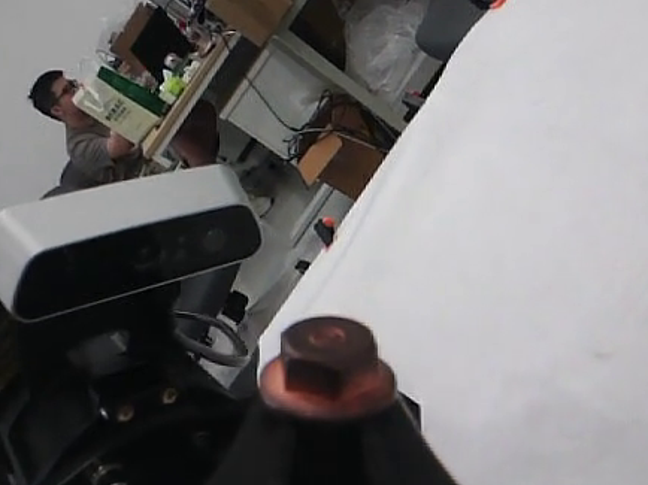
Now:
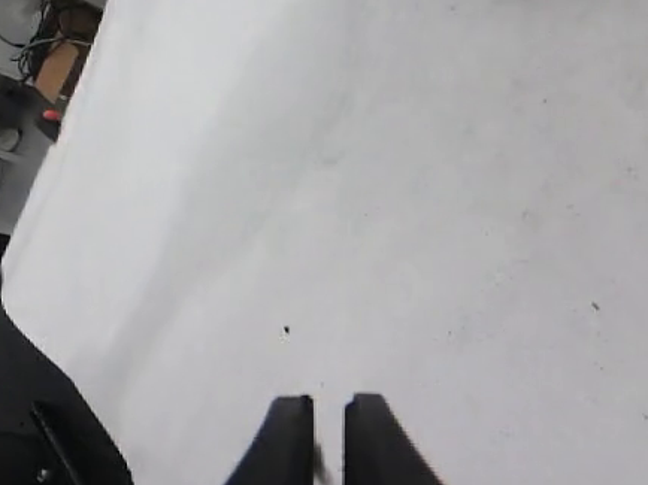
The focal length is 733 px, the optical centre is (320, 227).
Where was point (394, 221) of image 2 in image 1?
out of view
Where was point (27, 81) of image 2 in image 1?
[292, 161]
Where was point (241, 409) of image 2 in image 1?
out of view
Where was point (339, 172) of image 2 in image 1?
[613, 362]
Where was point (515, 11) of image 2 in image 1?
out of view
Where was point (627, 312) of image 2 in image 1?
out of view
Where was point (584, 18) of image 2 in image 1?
out of view
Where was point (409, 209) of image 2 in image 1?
out of view
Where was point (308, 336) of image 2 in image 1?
out of view
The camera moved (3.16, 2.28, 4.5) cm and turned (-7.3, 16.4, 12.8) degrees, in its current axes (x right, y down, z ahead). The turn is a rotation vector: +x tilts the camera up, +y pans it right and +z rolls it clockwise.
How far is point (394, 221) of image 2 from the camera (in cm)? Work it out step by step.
Match in image 1: out of view, so can't triangulate
Depth ≈ 30.4 cm
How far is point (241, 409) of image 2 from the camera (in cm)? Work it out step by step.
Match in image 1: out of view, so can't triangulate
Depth ≈ 34.1 cm
